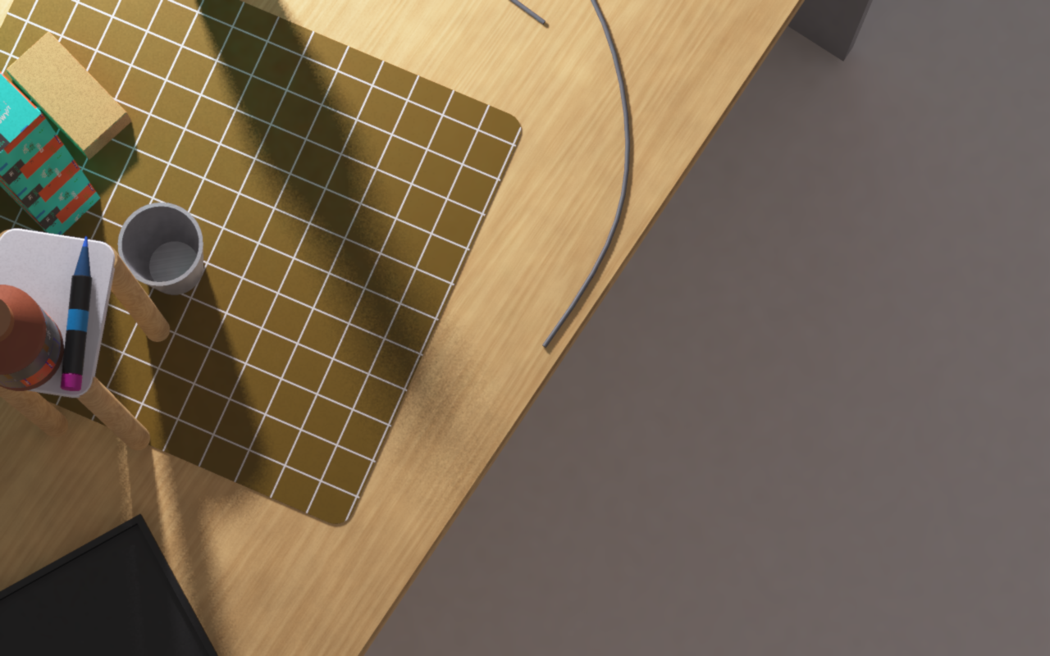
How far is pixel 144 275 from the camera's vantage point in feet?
7.457

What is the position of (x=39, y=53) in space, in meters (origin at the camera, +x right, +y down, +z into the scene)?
(-0.396, -0.224, 2.311)

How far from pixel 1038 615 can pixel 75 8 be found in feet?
4.398

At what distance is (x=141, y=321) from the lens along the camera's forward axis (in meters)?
2.204

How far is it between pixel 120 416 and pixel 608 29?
1.744 feet

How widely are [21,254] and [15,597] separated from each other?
0.374 m

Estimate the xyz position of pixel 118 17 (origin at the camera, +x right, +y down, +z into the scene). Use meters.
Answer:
(-0.337, -0.258, 2.347)

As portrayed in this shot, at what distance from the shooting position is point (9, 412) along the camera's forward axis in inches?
90.22

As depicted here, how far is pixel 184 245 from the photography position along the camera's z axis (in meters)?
2.310

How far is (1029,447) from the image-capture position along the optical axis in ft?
10.305

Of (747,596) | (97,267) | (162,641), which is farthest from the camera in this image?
(747,596)

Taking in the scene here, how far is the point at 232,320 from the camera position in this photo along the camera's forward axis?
2.303 m

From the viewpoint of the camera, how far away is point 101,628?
225.9cm

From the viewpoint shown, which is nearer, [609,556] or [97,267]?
[97,267]

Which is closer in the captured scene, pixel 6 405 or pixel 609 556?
pixel 6 405

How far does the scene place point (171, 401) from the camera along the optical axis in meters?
2.292

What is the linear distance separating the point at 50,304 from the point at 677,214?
4.248 feet
